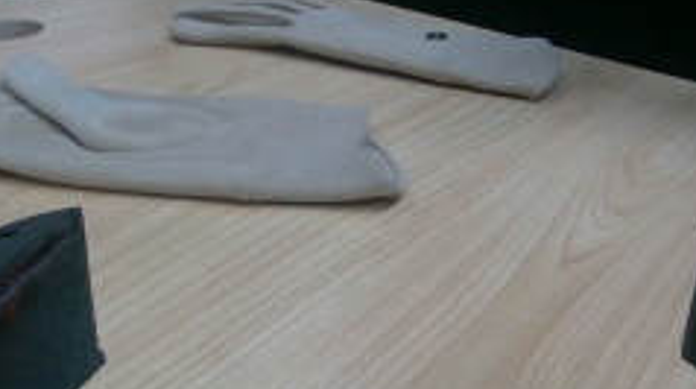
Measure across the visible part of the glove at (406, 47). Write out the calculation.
Actual span ≈ 25.0 cm
Edges: (179, 11), (557, 72)
Span in pixels = √((557 − 179)² + (72 − 11)²) = 383 px
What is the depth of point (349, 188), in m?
0.256
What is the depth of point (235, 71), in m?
0.375
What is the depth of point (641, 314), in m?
0.206
